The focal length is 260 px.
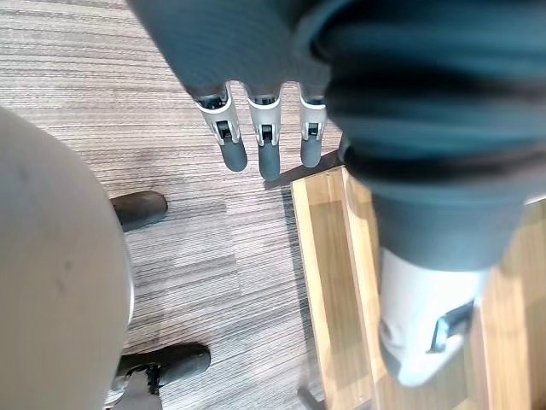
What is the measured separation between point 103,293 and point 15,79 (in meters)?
0.495

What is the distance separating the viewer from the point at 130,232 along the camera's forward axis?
48.1 cm

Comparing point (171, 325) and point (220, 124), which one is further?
point (171, 325)

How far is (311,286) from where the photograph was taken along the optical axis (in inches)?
20.99

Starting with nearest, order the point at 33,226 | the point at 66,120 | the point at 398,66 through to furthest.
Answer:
the point at 398,66 < the point at 33,226 < the point at 66,120

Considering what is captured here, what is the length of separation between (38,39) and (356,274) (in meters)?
0.649

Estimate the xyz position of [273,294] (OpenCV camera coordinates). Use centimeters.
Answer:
(-1.6, 19.1, 59.6)

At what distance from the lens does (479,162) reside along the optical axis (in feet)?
0.140

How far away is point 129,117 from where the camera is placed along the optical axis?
483 mm

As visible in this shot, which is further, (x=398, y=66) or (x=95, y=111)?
(x=95, y=111)

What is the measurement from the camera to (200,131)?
53.4 cm

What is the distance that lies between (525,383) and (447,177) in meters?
0.326

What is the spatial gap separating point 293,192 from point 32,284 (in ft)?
1.427

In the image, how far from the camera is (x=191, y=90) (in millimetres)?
74

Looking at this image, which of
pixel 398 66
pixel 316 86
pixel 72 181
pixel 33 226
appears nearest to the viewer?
pixel 398 66

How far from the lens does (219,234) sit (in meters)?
0.547

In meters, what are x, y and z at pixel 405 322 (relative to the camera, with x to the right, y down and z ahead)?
(0.029, 0.026, 0.060)

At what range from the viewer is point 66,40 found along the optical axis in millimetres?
446

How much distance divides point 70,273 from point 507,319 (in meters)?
0.329

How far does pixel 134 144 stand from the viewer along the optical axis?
19.13 inches

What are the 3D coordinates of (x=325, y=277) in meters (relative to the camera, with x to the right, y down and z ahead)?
(0.095, 0.137, 0.540)

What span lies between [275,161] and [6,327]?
0.497ft

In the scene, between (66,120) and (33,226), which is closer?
(33,226)
